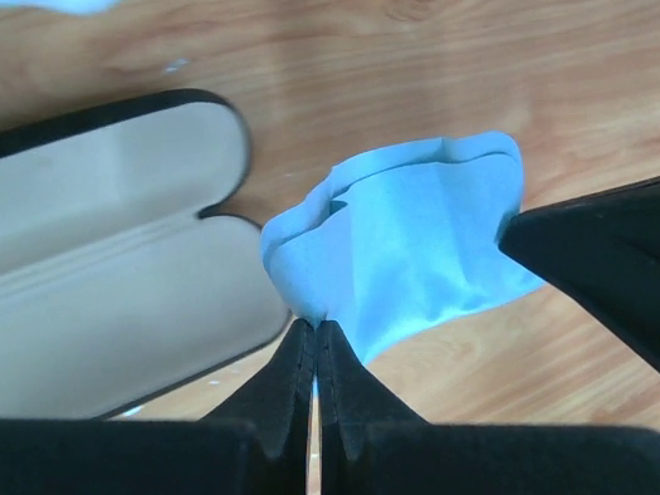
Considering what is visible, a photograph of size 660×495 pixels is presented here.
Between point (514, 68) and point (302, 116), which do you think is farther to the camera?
point (514, 68)

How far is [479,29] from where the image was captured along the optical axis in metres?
0.27

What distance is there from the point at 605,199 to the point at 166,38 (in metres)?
0.17

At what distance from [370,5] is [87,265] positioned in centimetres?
16.7

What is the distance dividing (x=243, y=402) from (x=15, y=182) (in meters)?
0.17

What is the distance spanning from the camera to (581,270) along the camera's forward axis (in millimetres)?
161

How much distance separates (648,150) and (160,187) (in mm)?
294

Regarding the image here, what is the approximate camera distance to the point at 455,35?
26.6 cm

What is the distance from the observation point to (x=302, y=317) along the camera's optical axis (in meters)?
0.14

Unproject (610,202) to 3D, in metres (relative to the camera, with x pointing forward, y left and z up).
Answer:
(0.150, -0.077, 0.012)

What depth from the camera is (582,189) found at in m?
0.33

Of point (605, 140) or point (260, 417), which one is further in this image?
point (605, 140)

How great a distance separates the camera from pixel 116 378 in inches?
9.32

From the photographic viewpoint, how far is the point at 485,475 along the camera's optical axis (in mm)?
31

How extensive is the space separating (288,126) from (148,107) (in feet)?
0.20

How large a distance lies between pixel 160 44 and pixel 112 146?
0.04m

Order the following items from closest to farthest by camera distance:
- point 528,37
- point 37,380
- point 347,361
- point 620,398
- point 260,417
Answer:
point 260,417, point 347,361, point 37,380, point 528,37, point 620,398

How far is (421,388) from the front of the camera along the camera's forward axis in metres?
0.31

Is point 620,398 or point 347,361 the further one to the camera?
point 620,398

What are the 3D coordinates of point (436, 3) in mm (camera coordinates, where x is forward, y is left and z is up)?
(259, -50, 115)

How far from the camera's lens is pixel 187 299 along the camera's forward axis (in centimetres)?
24.2

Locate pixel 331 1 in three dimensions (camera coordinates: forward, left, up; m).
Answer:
(0.238, 0.000, 0.107)

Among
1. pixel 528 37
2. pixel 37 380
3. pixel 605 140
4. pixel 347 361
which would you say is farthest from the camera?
pixel 605 140
